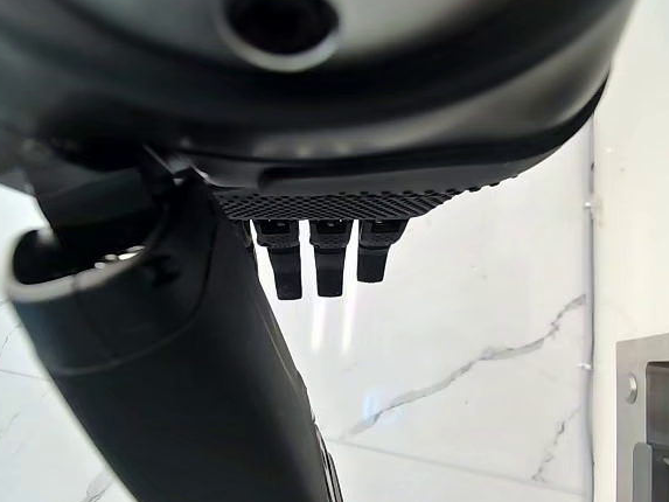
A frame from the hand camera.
How far is the point at 174,424 from where the picture was taken? Answer: 59mm
Estimate, in the real 3D scene, the distance from the point at 513,316 to the point at 487,493. Answer: 187mm
What distance separates the point at 487,493 from the camera? Answer: 369mm
How far into the scene is the point at 530,250, counting from the camera? Answer: 412mm
distance camera the point at 513,316 Answer: 403mm
Find the real distance, not the image one, between the point at 174,424 and the point at 530,250. Answer: 434mm
the depth at the point at 531,286? Answer: 405mm
